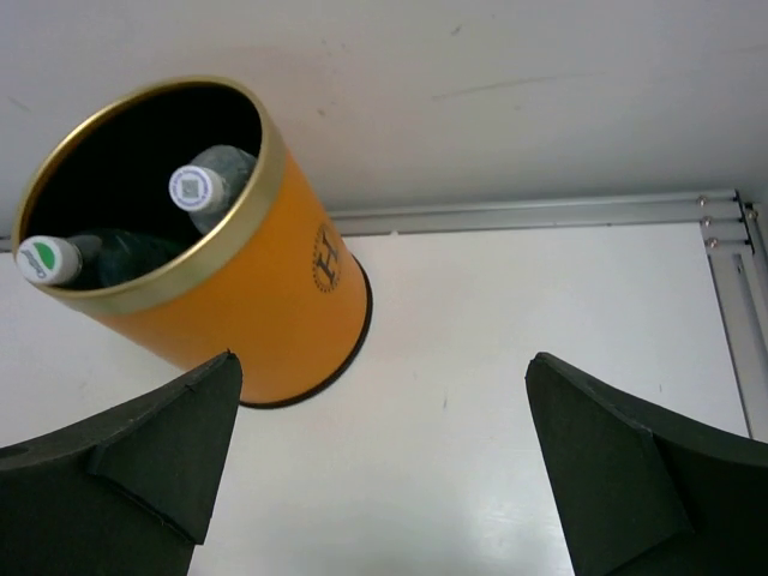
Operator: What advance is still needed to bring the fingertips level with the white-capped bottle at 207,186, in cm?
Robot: 17.1
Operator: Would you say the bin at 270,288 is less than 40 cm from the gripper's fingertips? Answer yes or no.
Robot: yes
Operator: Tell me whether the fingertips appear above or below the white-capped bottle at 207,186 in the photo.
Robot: below
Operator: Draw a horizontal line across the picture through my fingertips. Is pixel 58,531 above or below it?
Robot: below
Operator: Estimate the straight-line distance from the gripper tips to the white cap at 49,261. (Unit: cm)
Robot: 28.1
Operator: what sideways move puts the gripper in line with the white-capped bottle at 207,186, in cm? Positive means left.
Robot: 11.5
